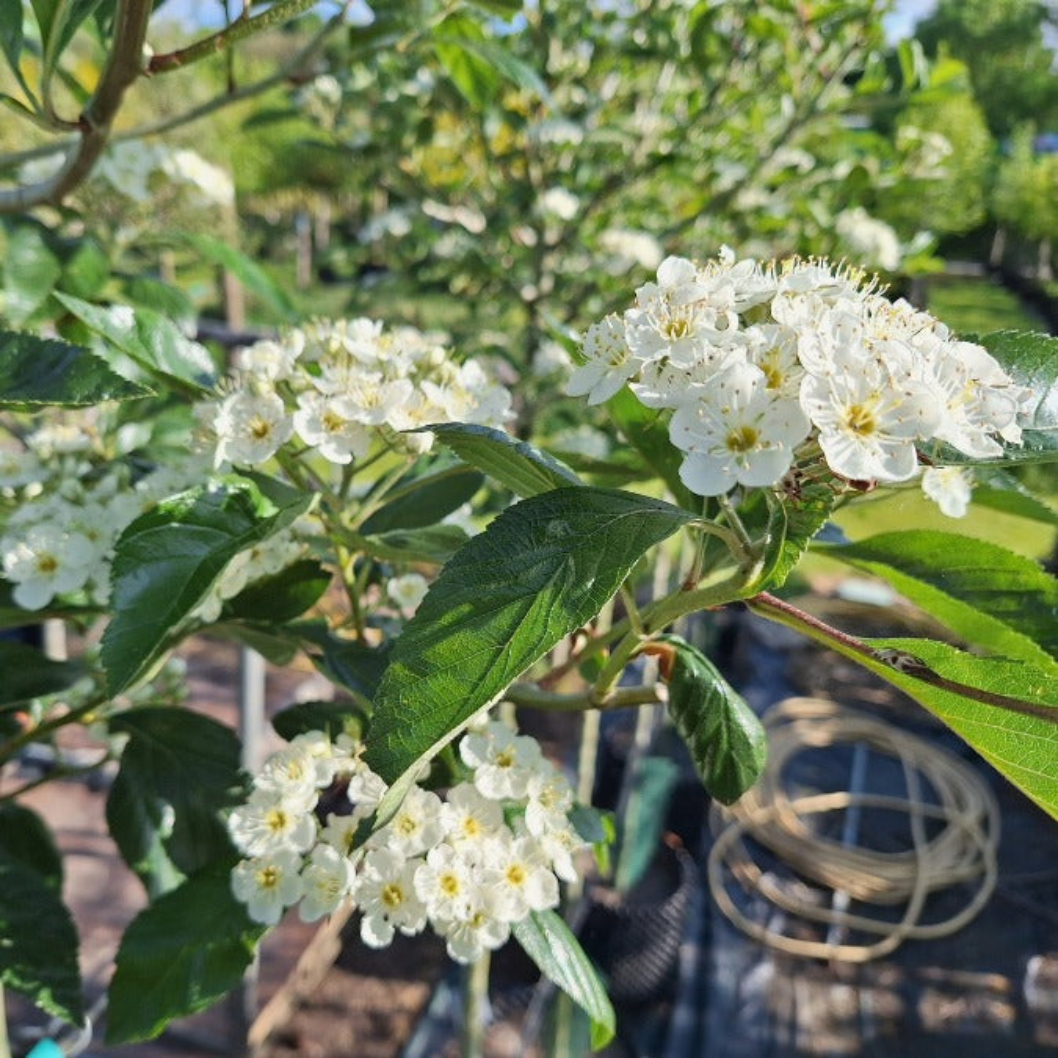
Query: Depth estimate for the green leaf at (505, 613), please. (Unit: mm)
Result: 229mm.
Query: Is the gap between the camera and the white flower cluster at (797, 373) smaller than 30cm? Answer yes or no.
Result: Yes.
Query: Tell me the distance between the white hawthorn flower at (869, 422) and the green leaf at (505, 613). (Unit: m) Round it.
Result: 0.06m.
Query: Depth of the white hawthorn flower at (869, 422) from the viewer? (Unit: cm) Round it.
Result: 23cm.
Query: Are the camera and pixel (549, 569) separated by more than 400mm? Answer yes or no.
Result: No.
